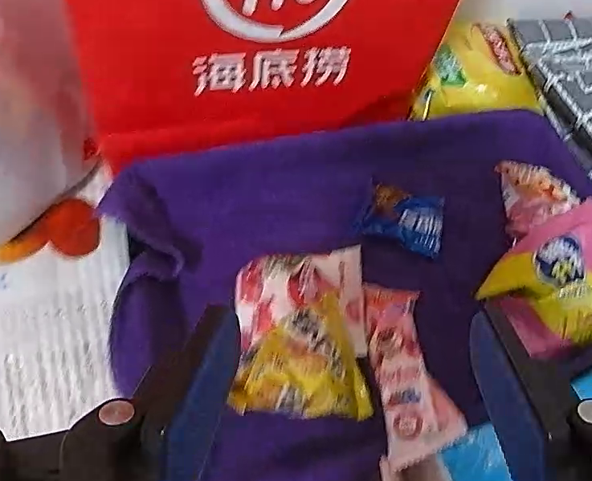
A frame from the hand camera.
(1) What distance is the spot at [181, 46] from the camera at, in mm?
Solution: 252 mm
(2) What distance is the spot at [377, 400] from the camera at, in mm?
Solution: 264 mm
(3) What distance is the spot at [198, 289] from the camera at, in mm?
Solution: 294 mm
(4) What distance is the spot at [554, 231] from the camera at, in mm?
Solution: 270 mm
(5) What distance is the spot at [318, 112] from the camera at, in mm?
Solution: 322 mm
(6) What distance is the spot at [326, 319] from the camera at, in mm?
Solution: 253 mm
